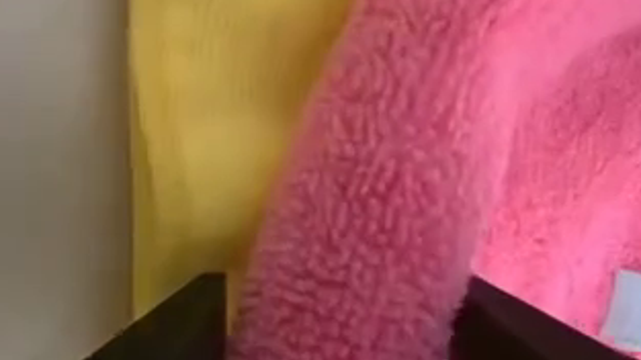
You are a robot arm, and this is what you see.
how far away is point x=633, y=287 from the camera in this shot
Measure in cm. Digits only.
17
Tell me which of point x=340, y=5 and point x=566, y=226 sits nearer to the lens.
point x=340, y=5
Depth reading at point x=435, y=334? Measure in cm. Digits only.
10
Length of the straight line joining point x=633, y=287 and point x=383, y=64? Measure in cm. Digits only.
10
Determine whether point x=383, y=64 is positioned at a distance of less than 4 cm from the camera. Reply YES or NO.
NO
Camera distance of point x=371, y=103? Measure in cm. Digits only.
10
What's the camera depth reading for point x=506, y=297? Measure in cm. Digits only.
10
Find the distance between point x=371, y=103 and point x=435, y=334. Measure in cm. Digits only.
4
